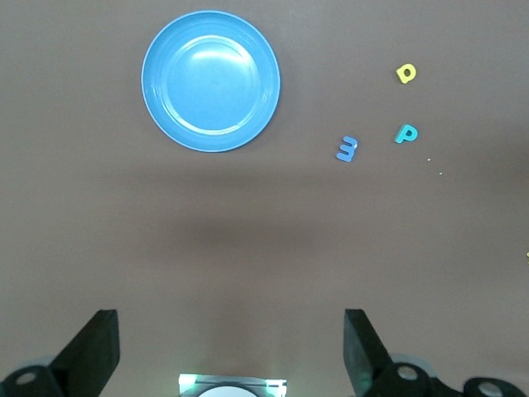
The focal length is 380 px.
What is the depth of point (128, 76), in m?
0.565
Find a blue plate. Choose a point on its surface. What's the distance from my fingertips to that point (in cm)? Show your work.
Where the fingertips would meet: at (232, 317), depth ≈ 16.4 cm
Blue plate: at (210, 72), depth ≈ 56.2 cm
Ahead = object depth − fingertip depth = 56.2 − 16.4 = 39.8 cm
Right of the fingertips ≈ -5.7 cm
Down from the fingertips ≈ -21.0 cm
Straight-line distance = √(ahead² + right² + down²) = √(39.8² + (-5.7)² + (-21.0)²) = 45.4 cm
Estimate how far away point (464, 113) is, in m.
0.582
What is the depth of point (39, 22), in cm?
54.6
